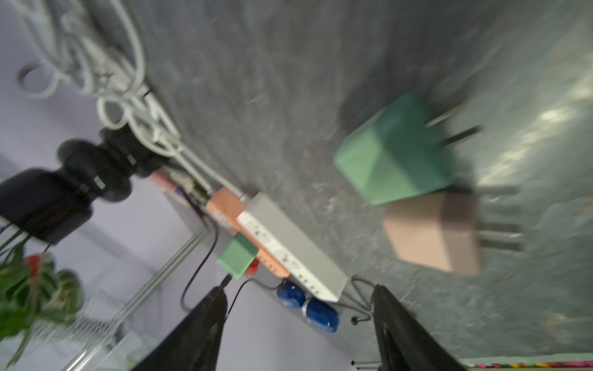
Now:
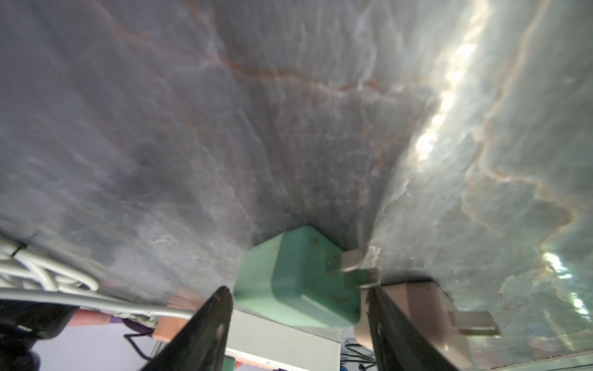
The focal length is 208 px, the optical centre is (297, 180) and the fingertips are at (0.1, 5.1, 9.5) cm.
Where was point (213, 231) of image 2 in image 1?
[301, 94]
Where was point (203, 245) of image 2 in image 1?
[286, 111]
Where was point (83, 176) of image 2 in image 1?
[233, 14]
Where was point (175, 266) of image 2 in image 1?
[252, 135]
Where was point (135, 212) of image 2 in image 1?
[252, 62]
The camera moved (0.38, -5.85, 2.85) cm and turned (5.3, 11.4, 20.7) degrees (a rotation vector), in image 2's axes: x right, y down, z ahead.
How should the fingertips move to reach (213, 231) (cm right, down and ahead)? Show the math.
In image 1: (301, 94)
Lens distortion: small, but non-square pixels can throw off triangulation
Depth ≈ 10.9 cm
Right of the camera ≈ -4.4 cm
Down from the camera ≈ 2.5 cm
Offset = (right, down, depth) − fingertips = (-4.4, 2.5, 10.9) − (0.1, 5.1, 9.5) = (-4.5, -2.6, 1.4) cm
Between the fingers? no
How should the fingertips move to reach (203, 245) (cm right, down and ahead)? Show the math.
In image 1: (286, 111)
Lens distortion: small, but non-square pixels can throw off triangulation
Depth ≈ 12.4 cm
Right of the camera ≈ -5.6 cm
Down from the camera ≈ 3.6 cm
Offset = (right, down, depth) − fingertips = (-5.6, 3.6, 12.4) − (0.1, 5.1, 9.5) = (-5.7, -1.5, 2.9) cm
Between the fingers? no
